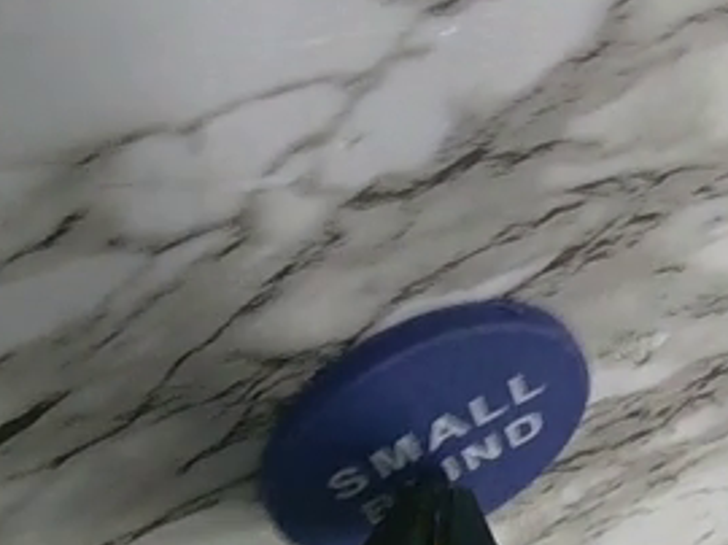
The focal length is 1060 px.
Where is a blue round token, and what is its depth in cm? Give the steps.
Position in the image: (467, 392)
Opposite edges: (263, 474), (587, 370)
Apparent size = sqrt((587 - 263)^2 + (474 - 370)^2) = 340 px
Actual size: about 4.6 cm
Distance = focal length * actual size / apparent size = 1060 * 4.6 / 340 = 14.3 cm
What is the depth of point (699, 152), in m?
0.128
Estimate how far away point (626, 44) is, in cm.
11.0
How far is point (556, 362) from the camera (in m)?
0.142
